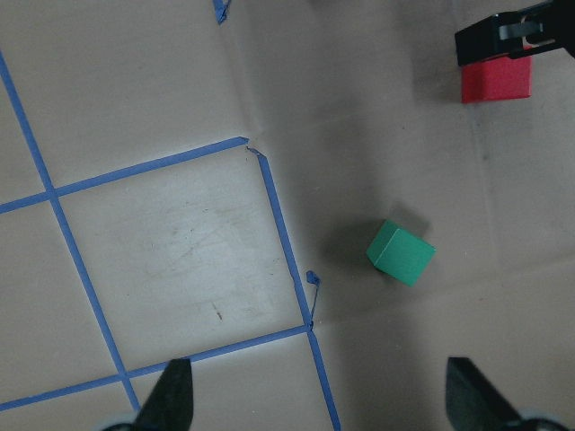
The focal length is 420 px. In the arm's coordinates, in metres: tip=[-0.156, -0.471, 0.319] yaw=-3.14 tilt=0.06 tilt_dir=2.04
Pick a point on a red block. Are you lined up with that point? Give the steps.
Red block: at (501, 78)
Going straight down, the gripper lands at: (295, 220)
Gap right in the picture ≈ 0.202 m
Gap up in the picture ≈ 0.146 m
Picture right, in the arm's axes = (cos(yaw), sin(yaw)) = (cos(-3.14), sin(-3.14)) = (-1.000, -0.002)
Picture up, in the arm's axes = (-sin(yaw), cos(yaw)) = (0.002, -1.000)
Move = gap right · picture right + gap up · picture up = 0.202 · (-1.000, -0.002) + 0.146 · (0.002, -1.000) = (-0.202, -0.146) m
Target = tip + move = (-0.156, -0.471) + (-0.202, -0.146) = (-0.358, -0.617) m
Length of the move = √((-0.202)² + (-0.146)²) = 0.249 m
Lined up (within 0.02 m)? 0.249 ≥ 0.02, so no
